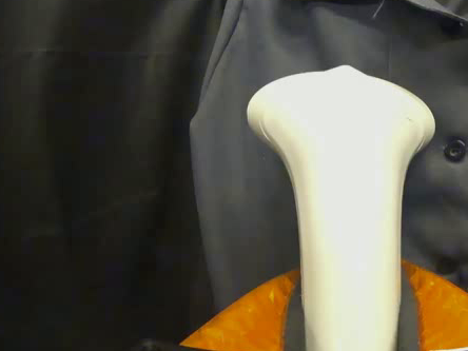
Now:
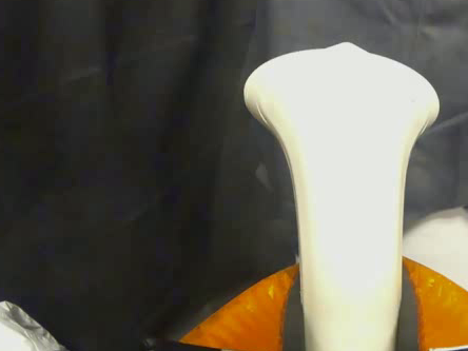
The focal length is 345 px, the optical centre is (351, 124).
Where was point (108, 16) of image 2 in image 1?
[61, 173]
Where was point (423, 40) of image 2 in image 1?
hidden
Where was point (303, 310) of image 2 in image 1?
on the gripper
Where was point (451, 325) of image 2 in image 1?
on the gripper
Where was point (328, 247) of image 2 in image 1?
moved
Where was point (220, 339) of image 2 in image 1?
on the gripper
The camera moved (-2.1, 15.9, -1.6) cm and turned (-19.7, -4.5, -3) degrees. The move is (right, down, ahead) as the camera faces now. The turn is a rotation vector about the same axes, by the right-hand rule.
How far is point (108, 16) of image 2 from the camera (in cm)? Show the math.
Match in image 1: (61, 173)
Lens distortion: too large to triangulate
Depth by eye ≈ 54.8 cm
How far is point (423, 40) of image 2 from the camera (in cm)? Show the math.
Match in image 1: hidden, so can't triangulate
Depth by eye ≈ 29.2 cm
